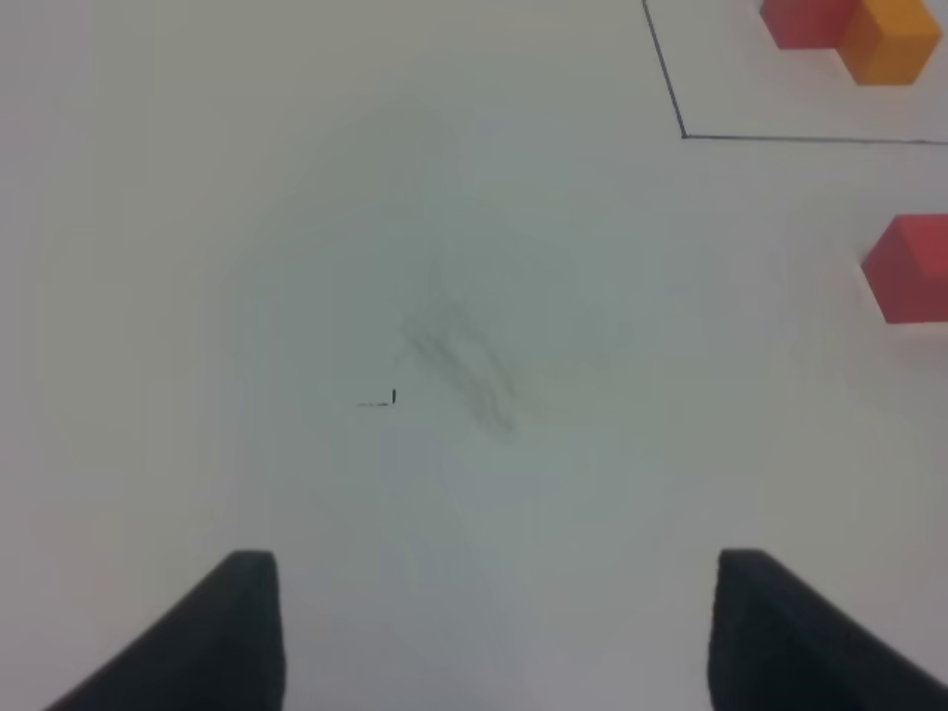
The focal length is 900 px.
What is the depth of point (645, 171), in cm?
53.5
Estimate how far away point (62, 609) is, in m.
0.357
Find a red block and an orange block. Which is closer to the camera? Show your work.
Red block: at (907, 265), depth ≈ 46.3 cm
Orange block: at (890, 40), depth ≈ 57.5 cm
Comparison: 46.3 < 57.5
Closer: red block
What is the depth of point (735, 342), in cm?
46.3
